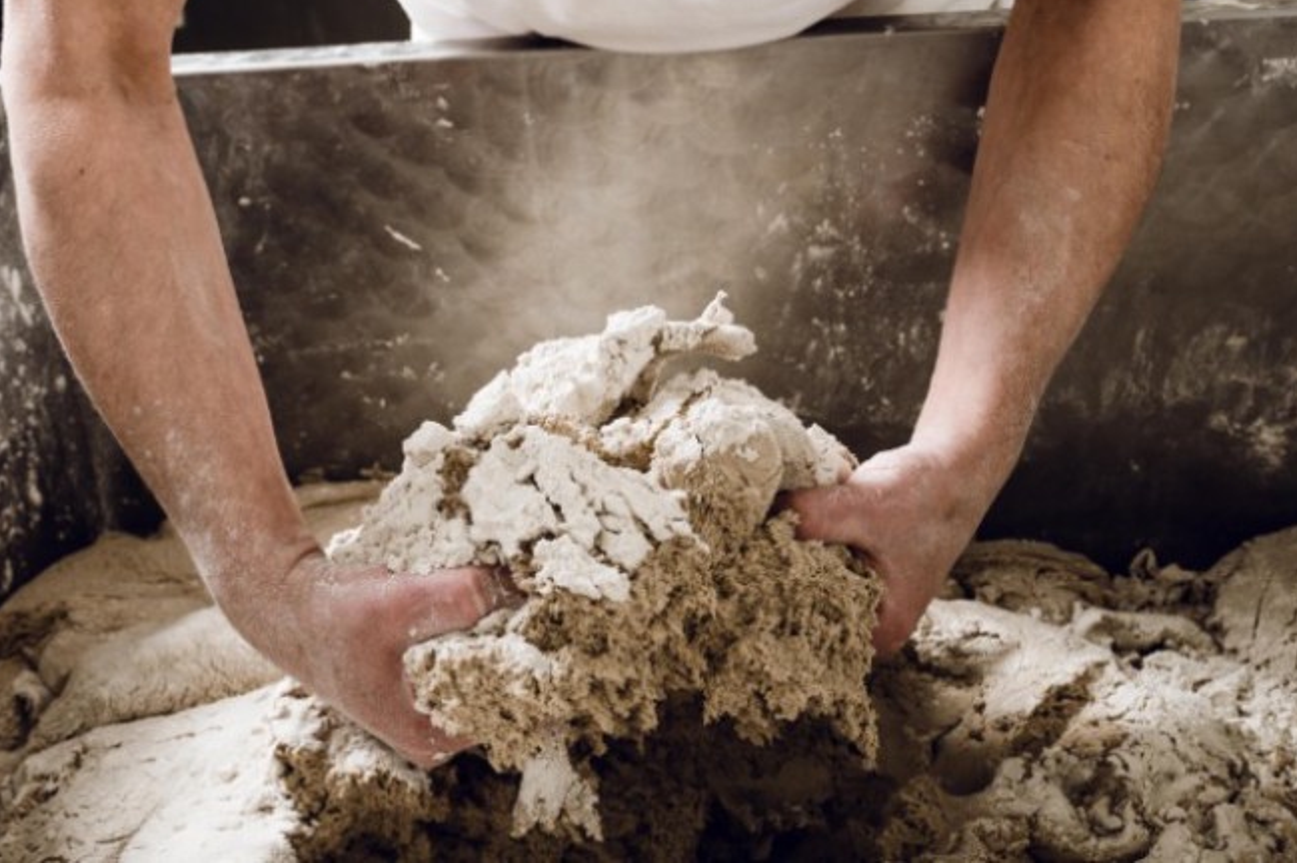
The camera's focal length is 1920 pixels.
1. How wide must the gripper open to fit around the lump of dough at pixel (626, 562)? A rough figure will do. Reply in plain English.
The true width of the lump of dough at pixel (626, 562) is 11 inches.
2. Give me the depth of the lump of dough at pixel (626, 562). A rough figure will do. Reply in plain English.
The camera depth at the lump of dough at pixel (626, 562) is 36 inches.
